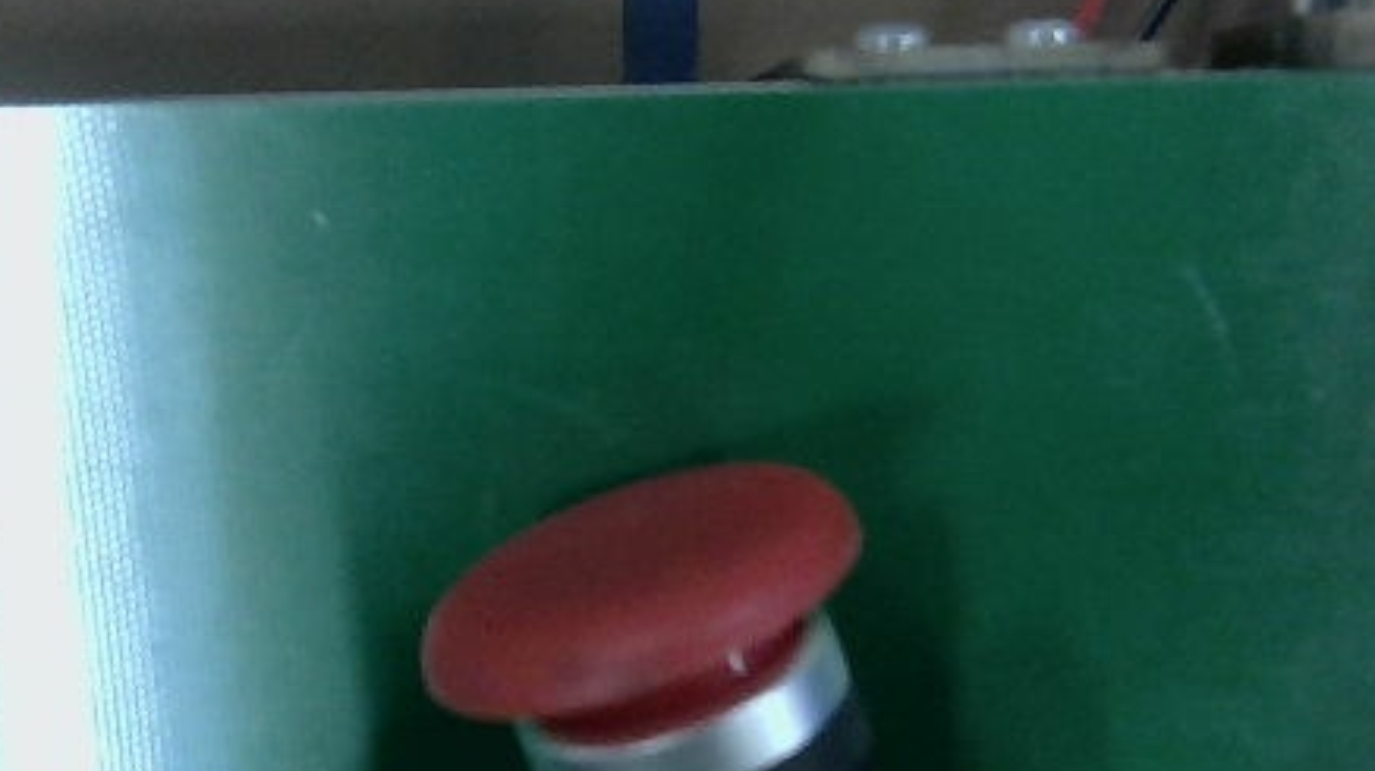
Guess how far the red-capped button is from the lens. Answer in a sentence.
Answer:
Looking through the camera, the red-capped button is about 12.6 cm away.
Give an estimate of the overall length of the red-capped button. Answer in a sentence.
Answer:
The actual length of the red-capped button is close to 4.2 cm.
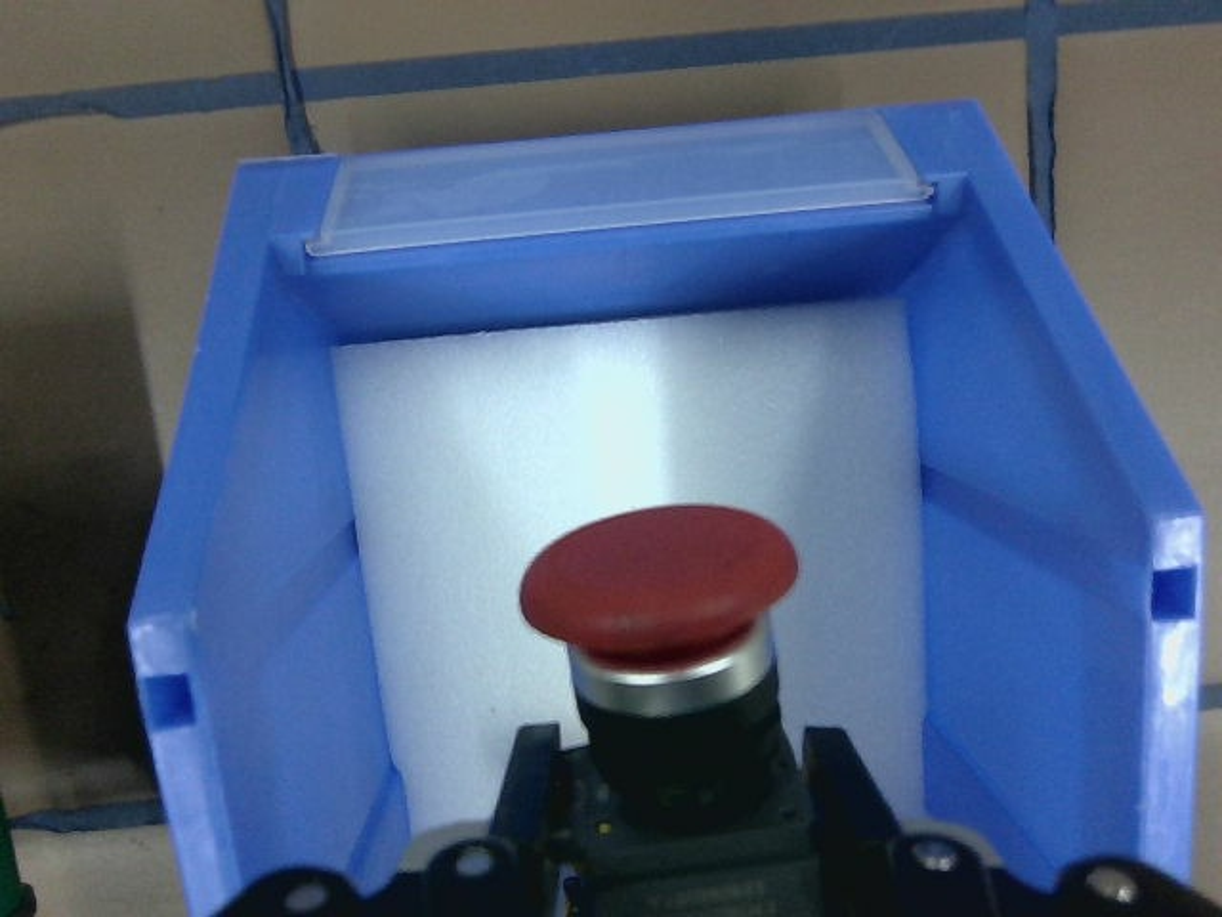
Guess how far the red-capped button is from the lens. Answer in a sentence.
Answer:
Looking through the camera, the red-capped button is about 13.6 cm away.
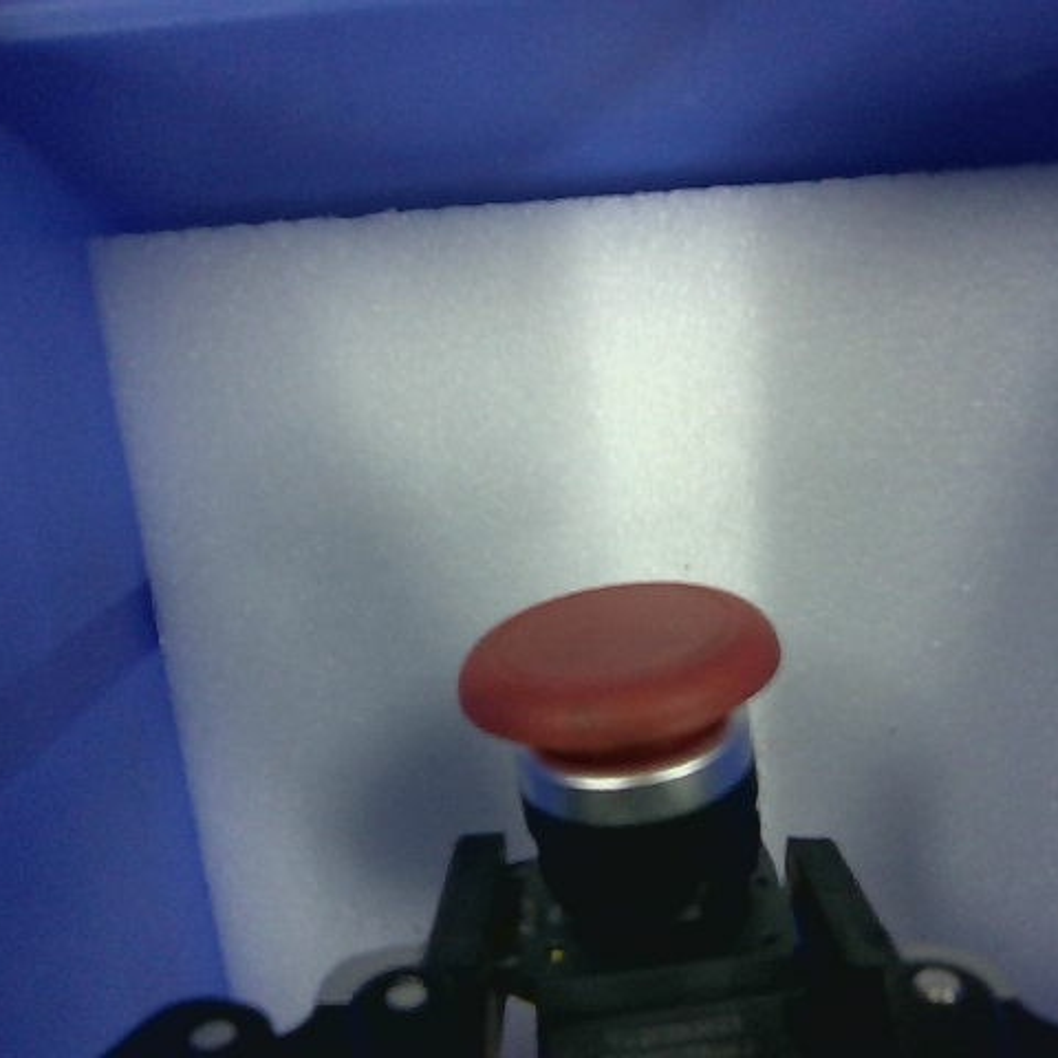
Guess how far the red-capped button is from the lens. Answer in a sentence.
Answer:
Looking through the camera, the red-capped button is about 13.3 cm away.
